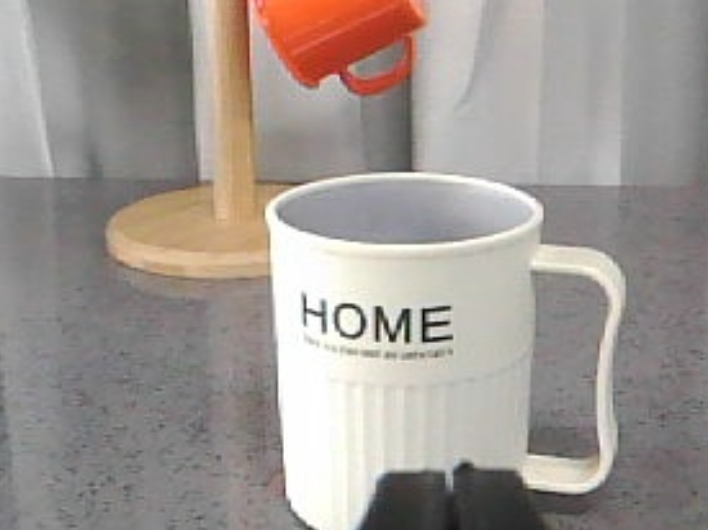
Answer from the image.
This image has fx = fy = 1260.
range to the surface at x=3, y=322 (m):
0.567
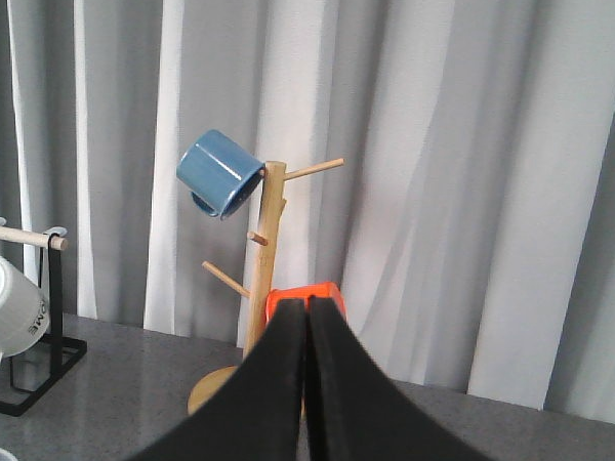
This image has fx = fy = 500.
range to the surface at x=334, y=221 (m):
0.657
